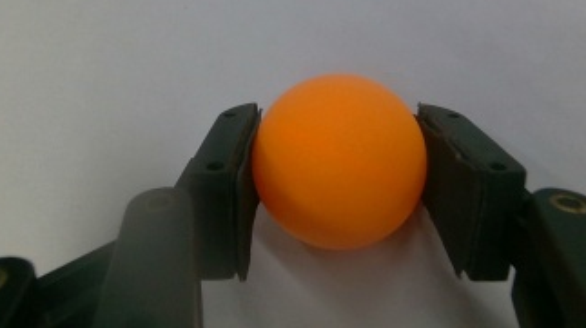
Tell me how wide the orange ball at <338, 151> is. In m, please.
0.034

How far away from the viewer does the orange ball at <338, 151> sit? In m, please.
0.071

